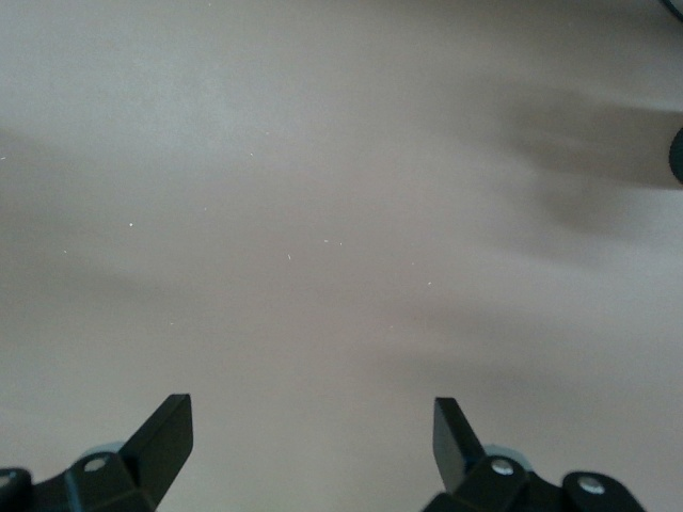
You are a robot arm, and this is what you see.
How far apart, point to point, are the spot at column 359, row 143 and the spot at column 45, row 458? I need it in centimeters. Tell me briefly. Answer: approx 66 centimeters
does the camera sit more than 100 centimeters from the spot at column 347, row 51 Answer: No.
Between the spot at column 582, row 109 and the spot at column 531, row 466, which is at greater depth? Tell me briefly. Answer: The spot at column 531, row 466.
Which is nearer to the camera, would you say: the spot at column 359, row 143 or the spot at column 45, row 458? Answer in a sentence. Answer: That would be the spot at column 359, row 143.
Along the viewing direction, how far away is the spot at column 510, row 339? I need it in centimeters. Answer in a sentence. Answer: I'd say 58 centimeters.
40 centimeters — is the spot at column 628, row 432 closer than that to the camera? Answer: No.
